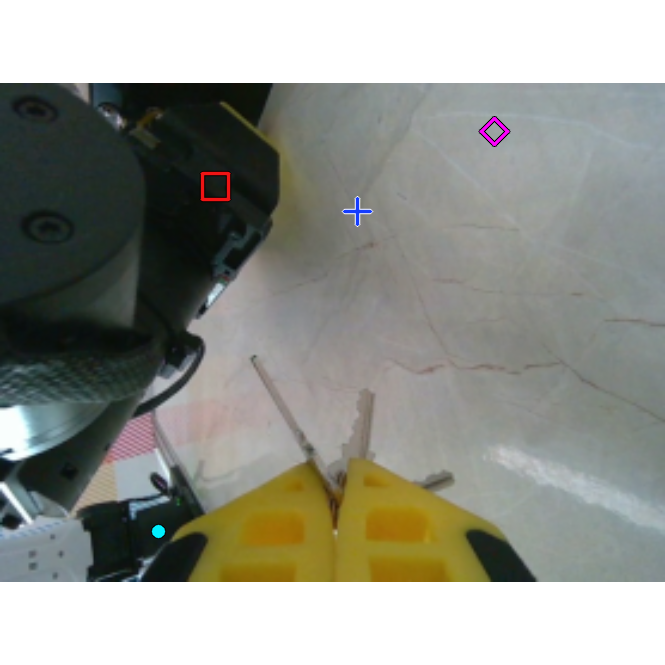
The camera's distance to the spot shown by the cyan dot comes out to 0.477 m.
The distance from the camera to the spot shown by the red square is 0.161 m.
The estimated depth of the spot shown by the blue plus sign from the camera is 0.165 m.
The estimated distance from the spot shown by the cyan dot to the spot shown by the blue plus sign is 0.471 m.
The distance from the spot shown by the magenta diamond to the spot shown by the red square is 0.103 m.
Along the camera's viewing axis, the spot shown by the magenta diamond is 0.110 m out.
